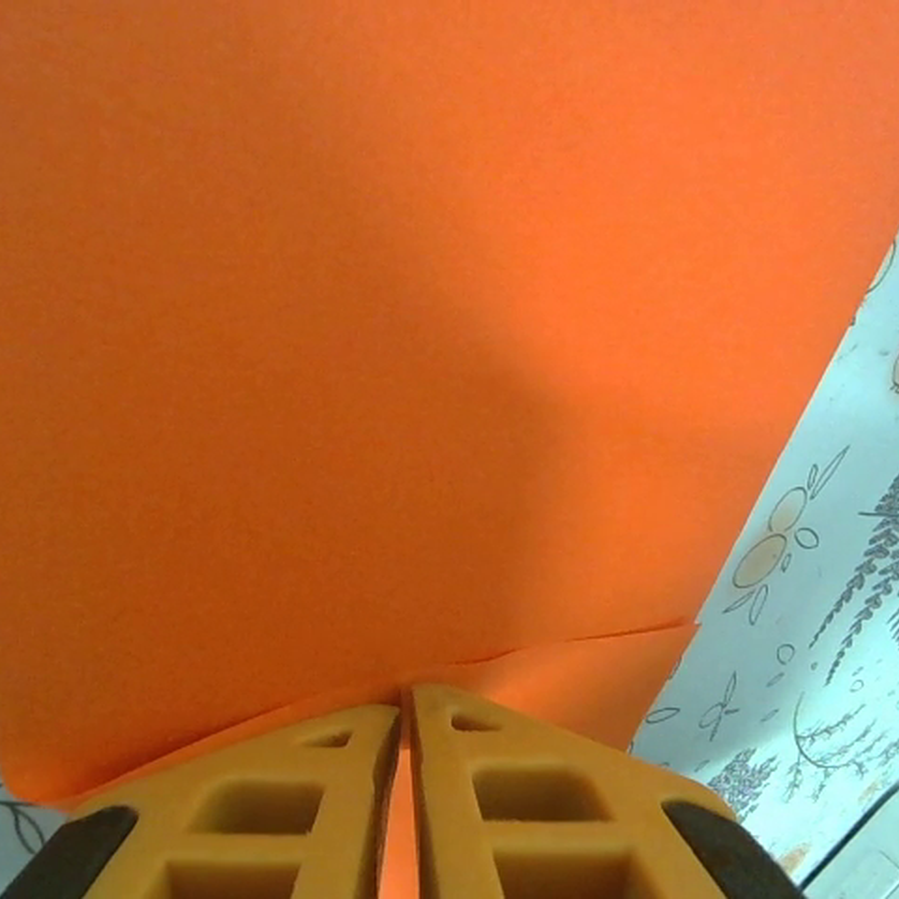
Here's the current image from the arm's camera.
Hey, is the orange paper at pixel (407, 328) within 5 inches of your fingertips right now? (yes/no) Yes.
